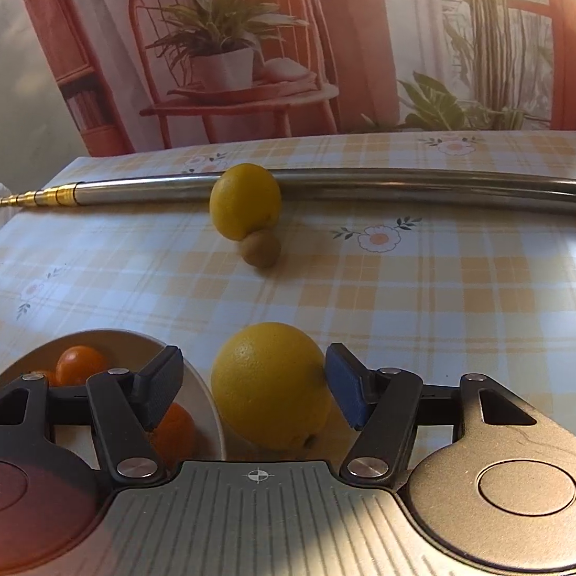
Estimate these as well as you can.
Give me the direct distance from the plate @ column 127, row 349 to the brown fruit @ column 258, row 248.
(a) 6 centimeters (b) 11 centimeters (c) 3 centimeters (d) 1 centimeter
b
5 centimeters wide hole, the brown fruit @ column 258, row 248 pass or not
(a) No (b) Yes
b
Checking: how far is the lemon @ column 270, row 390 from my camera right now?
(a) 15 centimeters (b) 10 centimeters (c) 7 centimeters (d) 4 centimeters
a
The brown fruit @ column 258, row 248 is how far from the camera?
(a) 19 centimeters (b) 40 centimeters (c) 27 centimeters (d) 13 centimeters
c
